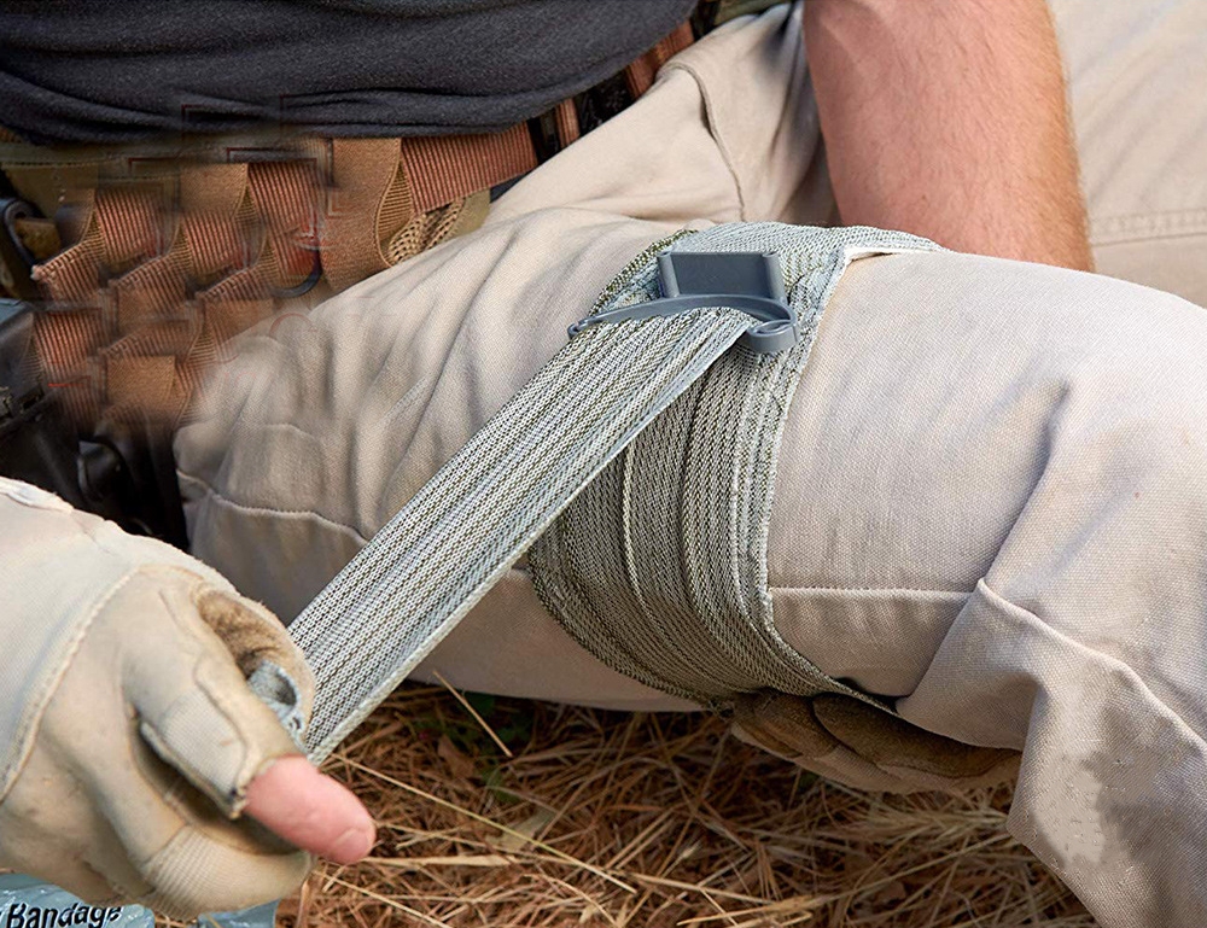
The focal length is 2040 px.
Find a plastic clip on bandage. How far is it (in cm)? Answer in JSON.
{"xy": [718, 290], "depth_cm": 81.1}
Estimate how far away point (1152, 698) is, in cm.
71.0
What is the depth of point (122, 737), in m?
0.631
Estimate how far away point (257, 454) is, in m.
0.937
